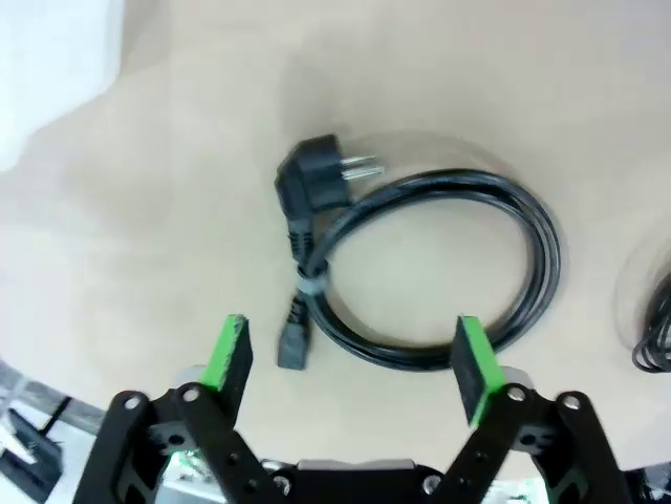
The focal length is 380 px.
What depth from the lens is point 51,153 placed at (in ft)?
0.71

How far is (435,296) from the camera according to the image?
238 millimetres

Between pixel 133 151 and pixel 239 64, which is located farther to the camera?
pixel 133 151

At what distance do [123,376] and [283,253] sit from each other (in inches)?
10.03

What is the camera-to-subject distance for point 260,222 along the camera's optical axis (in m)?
0.23

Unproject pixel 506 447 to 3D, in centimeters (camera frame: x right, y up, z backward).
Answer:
(4.0, -4.4, -7.6)

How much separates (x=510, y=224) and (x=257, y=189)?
148 mm

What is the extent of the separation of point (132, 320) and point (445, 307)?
25.4 centimetres

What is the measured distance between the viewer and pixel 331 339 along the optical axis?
0.26m

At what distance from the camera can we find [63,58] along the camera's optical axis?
16.9 cm

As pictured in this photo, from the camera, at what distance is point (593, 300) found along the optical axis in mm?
223

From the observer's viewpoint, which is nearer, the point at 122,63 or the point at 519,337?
the point at 122,63

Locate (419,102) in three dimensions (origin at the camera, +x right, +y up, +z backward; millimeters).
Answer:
(42, 79, -176)

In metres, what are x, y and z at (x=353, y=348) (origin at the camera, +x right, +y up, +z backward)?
(0.012, -0.061, -0.258)

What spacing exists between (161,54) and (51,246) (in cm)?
20.3

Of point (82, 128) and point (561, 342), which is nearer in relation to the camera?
point (82, 128)

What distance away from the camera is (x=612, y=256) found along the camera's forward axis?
204 mm

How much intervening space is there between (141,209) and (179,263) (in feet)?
0.15

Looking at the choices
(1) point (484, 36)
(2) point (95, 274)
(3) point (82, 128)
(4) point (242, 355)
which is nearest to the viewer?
(4) point (242, 355)

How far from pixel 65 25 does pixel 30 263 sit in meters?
0.23

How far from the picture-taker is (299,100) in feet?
0.60

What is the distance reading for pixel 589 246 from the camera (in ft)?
0.67

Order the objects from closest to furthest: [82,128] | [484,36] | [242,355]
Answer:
1. [242,355]
2. [484,36]
3. [82,128]
